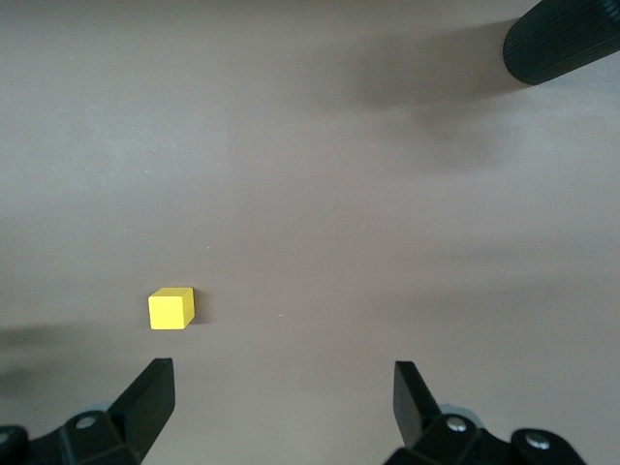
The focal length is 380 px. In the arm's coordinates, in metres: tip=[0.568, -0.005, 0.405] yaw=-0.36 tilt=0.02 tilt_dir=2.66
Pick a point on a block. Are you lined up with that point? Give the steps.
Block: pixel (170, 304)
Going straight down, the gripper lands at: (308, 243)
Gap right in the image ~ -0.195 m
Gap up in the image ~ -0.079 m
Image right, in the arm's axes = (cos(yaw), sin(yaw)) = (cos(-0.36), sin(-0.36)) = (0.936, -0.352)
Image up, in the arm's axes = (-sin(yaw), cos(yaw)) = (0.352, 0.936)
Move = gap right * image right + gap up * image up = -0.195 * (0.936, -0.352) + (-0.079) * (0.352, 0.936) = (-0.210, -0.005) m
Target = tip + move = (0.568, -0.005) + (-0.210, -0.005) = (0.358, -0.010) m
Distance to move = sqrt((-0.210)**2 + (-0.005)**2) = 0.210 m
Lined up (within 0.02 m)? 0.210 >= 0.02, so no
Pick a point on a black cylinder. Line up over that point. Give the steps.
Black cylinder: pixel (560, 36)
Going straight down, the gripper lands at: (308, 243)
Gap right in the image ~ 0.275 m
Gap up in the image ~ 0.238 m
Image right, in the arm's axes = (cos(yaw), sin(yaw)) = (cos(-0.36), sin(-0.36)) = (0.936, -0.352)
Image up, in the arm's axes = (-sin(yaw), cos(yaw)) = (0.352, 0.936)
Move = gap right * image right + gap up * image up = 0.275 * (0.936, -0.352) + 0.238 * (0.352, 0.936) = (0.341, 0.126) m
Target = tip + move = (0.568, -0.005) + (0.341, 0.126) = (0.909, 0.121) m
Distance to move = sqrt(0.341**2 + 0.126**2) = 0.364 m
Lined up before moving (within 0.02 m)? 0.364 >= 0.02, so no
